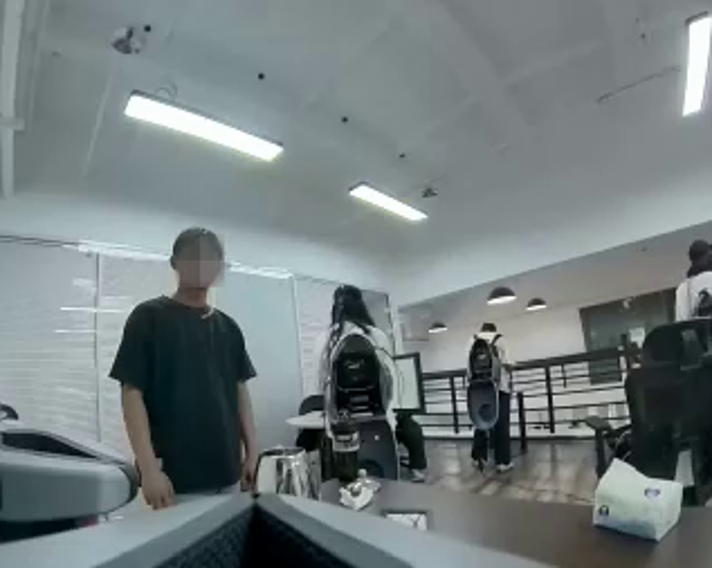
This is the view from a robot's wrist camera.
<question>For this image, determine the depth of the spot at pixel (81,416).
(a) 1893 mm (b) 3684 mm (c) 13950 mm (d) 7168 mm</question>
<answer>(a)</answer>
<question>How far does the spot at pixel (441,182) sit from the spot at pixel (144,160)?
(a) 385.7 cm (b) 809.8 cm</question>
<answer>(a)</answer>
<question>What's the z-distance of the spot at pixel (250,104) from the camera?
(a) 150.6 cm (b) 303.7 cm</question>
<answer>(b)</answer>
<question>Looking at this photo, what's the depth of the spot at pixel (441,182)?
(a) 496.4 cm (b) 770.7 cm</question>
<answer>(a)</answer>
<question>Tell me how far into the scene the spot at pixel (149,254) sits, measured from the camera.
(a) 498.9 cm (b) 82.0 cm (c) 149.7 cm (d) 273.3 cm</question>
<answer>(d)</answer>
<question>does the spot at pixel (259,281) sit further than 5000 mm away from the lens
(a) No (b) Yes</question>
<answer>(a)</answer>
